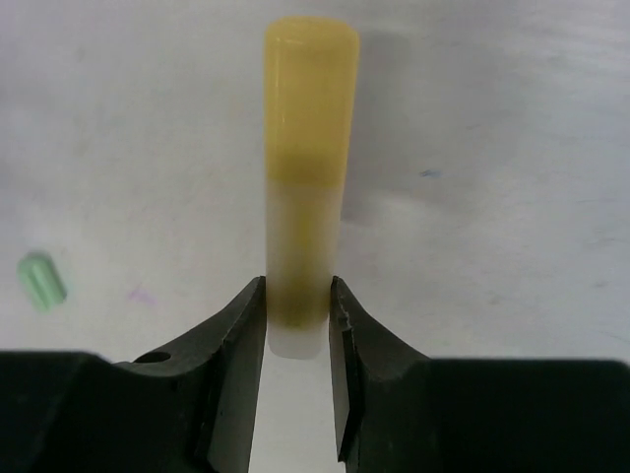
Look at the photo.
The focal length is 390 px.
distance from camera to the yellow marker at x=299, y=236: 119 mm
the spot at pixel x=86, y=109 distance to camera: 221 mm
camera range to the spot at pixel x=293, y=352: 151 mm
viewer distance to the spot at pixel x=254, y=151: 202 mm
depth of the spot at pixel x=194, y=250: 248 mm
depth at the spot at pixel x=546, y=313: 198 mm
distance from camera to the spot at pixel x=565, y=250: 180 mm
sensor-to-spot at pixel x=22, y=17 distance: 205 mm
